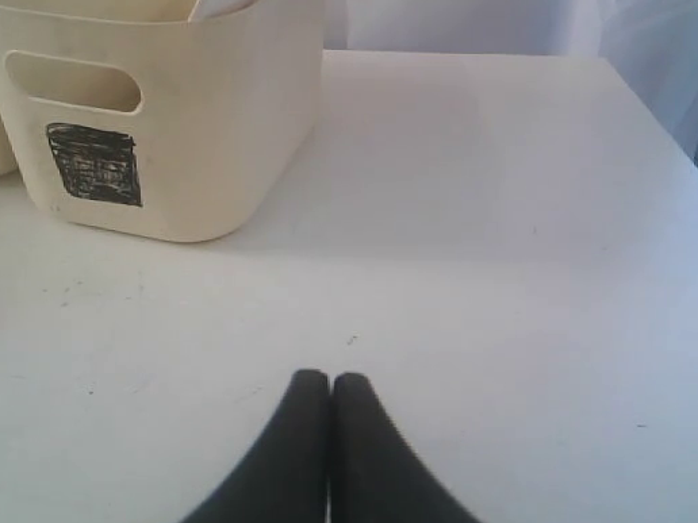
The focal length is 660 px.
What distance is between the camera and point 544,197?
0.461 metres

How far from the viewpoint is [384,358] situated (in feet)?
1.084

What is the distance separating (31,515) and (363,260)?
0.704 feet

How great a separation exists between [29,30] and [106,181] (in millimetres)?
91

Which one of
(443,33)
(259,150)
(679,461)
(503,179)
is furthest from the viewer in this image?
(443,33)

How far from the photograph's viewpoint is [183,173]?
1.197 feet

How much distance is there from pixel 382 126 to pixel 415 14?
25.2 centimetres

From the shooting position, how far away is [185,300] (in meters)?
0.363

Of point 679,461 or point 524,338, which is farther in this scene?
point 524,338

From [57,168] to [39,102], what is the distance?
0.144 ft

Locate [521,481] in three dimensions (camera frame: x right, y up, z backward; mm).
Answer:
(69, -89, -276)

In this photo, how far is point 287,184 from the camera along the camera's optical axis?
0.470m

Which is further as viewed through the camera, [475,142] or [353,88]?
[353,88]

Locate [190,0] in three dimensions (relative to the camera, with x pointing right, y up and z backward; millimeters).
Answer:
(-131, 216, -544)

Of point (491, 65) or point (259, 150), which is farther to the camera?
point (491, 65)

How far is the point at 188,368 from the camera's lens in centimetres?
32.2

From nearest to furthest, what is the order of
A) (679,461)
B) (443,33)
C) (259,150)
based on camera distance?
(679,461) → (259,150) → (443,33)

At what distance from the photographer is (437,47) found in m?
0.761

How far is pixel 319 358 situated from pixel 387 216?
13.9 cm

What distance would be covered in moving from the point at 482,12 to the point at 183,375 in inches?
23.14

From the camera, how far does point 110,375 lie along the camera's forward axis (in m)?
0.318

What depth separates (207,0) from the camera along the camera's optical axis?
0.302 m

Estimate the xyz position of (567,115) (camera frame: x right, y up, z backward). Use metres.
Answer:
(0.186, 0.125, -0.573)
